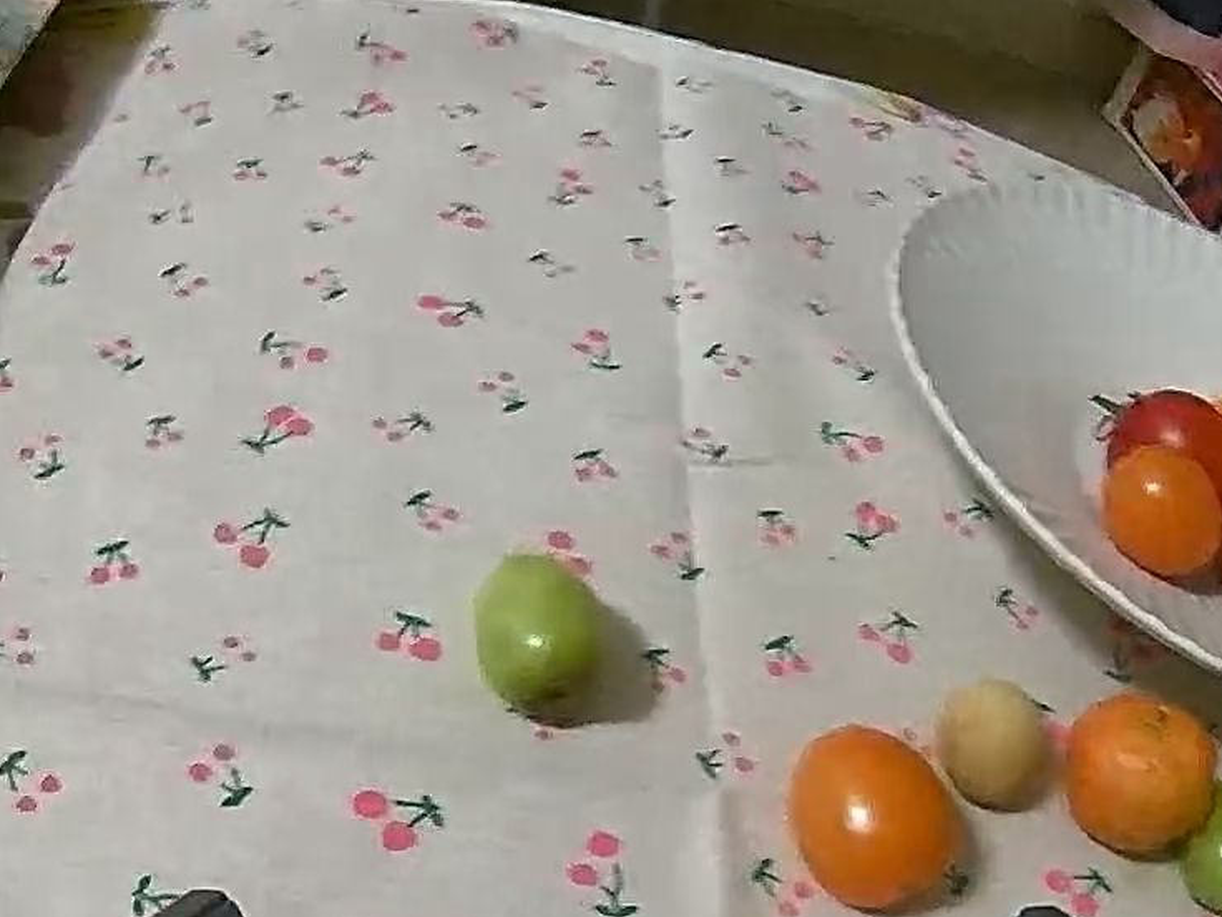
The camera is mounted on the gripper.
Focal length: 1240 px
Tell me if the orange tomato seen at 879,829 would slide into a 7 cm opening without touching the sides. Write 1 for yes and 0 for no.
1
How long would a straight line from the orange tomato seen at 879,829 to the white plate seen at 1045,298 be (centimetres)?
approximately 20.9 cm
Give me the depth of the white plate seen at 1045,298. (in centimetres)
approximately 36.3 cm
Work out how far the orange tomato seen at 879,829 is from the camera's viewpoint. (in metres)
approximately 0.234 m
